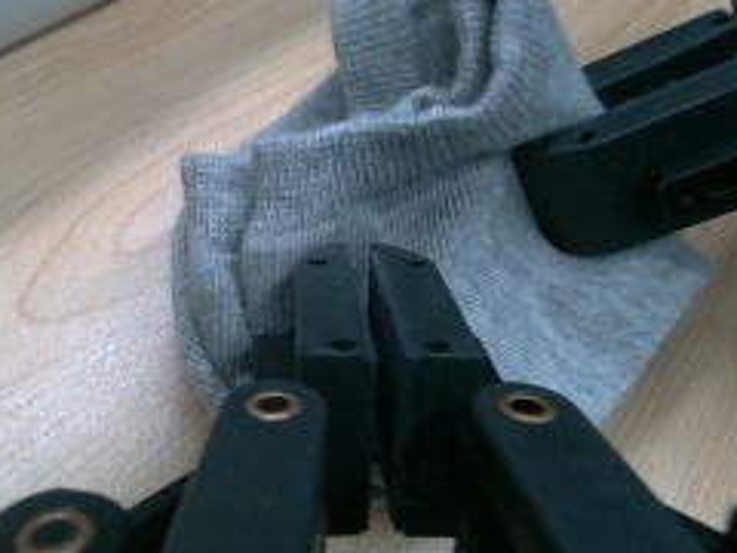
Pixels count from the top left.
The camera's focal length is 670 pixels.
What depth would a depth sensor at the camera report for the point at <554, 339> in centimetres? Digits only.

10.1

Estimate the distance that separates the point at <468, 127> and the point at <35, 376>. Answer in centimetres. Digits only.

8.1

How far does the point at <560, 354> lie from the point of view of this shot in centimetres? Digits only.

10.0

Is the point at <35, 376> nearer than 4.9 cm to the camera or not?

no

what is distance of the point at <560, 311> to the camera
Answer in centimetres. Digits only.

10.4

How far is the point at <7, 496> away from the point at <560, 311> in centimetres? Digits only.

8.8

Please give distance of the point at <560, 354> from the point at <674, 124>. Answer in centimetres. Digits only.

3.8

